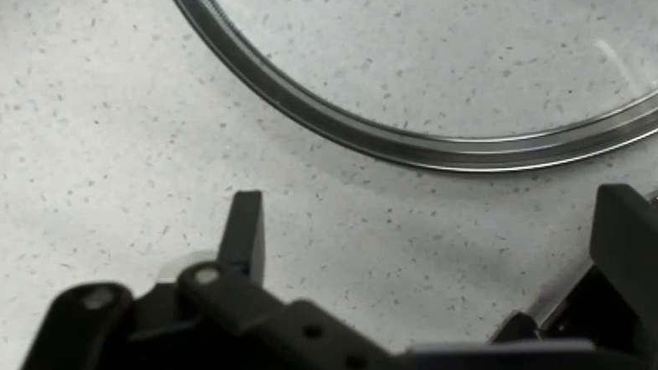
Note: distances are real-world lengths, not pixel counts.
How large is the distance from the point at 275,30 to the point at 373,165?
0.074m

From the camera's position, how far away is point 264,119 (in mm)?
264

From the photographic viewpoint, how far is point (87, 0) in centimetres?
23.7

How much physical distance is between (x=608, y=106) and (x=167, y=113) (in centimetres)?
18.9

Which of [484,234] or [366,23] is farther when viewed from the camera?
[484,234]

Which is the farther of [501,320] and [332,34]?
[501,320]

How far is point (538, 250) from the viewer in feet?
0.981

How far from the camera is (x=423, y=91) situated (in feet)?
0.846

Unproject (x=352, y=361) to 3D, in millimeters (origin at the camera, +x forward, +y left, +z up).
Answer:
(87, -3, -24)

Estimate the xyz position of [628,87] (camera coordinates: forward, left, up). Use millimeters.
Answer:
(259, -126, 41)

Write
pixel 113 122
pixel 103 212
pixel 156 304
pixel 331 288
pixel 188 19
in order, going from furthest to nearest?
pixel 331 288 > pixel 103 212 > pixel 113 122 > pixel 188 19 > pixel 156 304

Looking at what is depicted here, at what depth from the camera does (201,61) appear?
250 millimetres

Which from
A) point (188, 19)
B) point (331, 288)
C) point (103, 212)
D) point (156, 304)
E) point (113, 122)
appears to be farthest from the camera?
point (331, 288)

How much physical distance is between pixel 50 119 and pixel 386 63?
14.7cm

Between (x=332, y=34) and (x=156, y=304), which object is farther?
(x=332, y=34)

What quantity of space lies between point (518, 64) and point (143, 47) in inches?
6.09

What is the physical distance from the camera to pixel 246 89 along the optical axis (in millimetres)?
257

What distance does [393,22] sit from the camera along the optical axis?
0.243 metres

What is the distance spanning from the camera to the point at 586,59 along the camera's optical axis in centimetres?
25.2

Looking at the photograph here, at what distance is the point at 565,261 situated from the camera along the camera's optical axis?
303mm

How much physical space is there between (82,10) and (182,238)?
113 mm

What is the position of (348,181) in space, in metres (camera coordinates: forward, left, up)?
(0.279, -0.009, 0.002)
